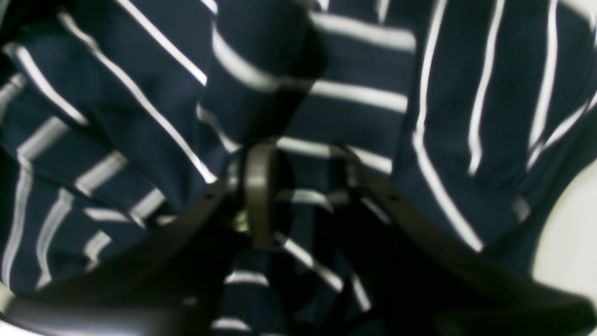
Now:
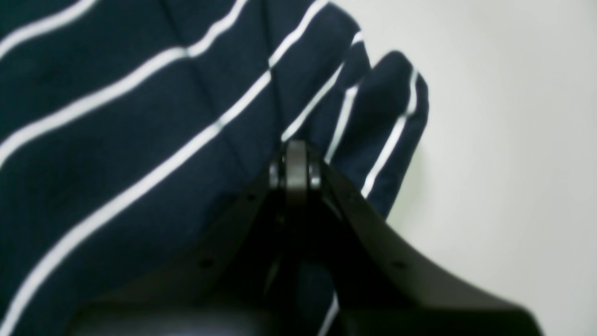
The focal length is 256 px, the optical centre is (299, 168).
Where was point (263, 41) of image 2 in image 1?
out of view
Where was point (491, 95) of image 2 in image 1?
out of view
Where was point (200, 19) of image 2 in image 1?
out of view
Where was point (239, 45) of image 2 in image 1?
out of view
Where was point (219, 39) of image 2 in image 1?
out of view
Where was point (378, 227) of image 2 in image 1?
on the gripper
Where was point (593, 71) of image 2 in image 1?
out of view
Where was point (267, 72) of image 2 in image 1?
out of view
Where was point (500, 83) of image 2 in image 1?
out of view
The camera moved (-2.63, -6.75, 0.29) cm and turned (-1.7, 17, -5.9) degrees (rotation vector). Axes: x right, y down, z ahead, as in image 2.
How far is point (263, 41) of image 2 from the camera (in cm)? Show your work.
Match in image 1: out of view, so can't triangulate
Depth: about 13.4 cm
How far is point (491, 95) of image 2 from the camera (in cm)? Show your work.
Match in image 1: out of view, so can't triangulate
Depth: about 17.3 cm
